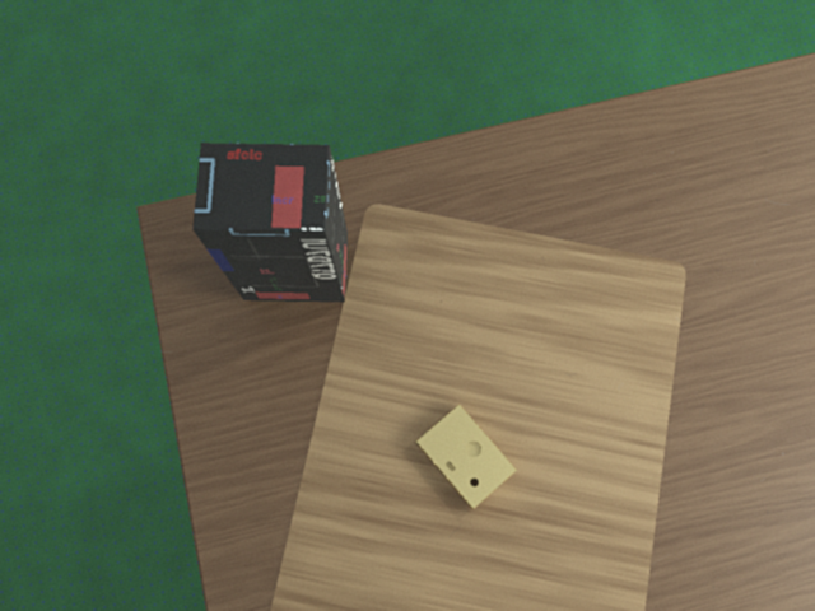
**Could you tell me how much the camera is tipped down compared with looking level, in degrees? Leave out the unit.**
75

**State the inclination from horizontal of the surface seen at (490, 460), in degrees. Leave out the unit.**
0

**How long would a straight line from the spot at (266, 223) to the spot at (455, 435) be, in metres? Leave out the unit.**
0.215

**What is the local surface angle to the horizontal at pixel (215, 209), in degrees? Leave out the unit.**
0

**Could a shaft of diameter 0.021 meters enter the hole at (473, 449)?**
No

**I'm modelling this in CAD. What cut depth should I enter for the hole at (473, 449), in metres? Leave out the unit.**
0.003

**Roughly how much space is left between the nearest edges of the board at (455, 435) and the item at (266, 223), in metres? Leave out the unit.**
0.117

